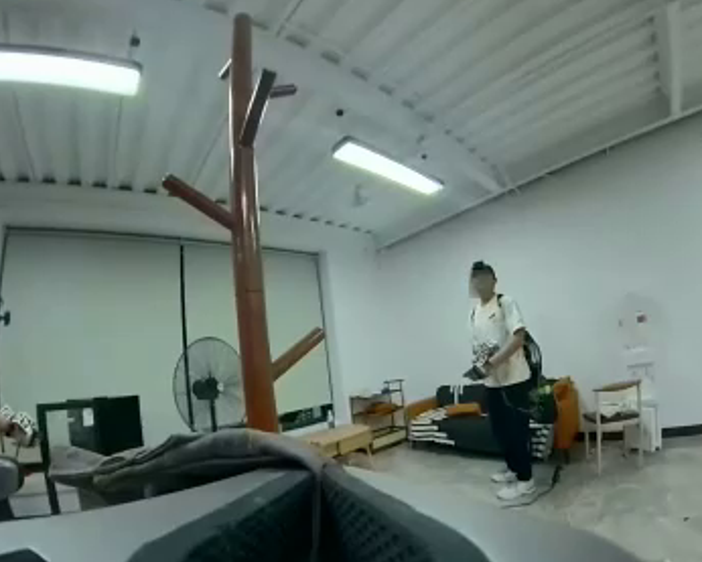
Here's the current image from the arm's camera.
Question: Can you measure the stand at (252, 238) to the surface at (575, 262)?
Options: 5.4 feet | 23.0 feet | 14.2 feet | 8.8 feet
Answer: 14.2 feet

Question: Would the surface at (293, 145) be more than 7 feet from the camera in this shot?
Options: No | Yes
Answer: Yes

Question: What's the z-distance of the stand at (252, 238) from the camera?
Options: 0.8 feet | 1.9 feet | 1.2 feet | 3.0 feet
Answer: 1.2 feet

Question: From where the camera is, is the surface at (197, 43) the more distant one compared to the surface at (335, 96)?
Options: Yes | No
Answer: No

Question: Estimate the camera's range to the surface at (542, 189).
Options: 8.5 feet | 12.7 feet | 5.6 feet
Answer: 12.7 feet

